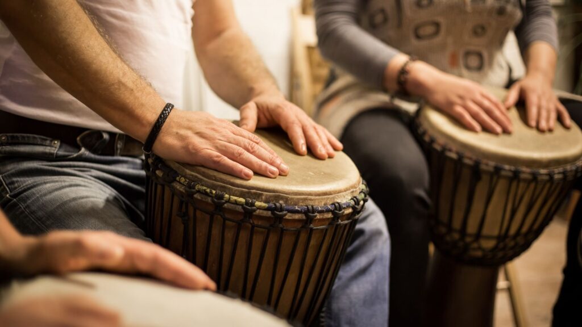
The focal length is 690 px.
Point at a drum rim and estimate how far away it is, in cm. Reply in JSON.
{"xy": [250, 204], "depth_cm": 88.6}
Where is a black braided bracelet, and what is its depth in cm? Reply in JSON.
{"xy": [157, 128], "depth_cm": 93.3}
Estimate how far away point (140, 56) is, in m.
1.045
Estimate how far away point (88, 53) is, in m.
0.915
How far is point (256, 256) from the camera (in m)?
0.937
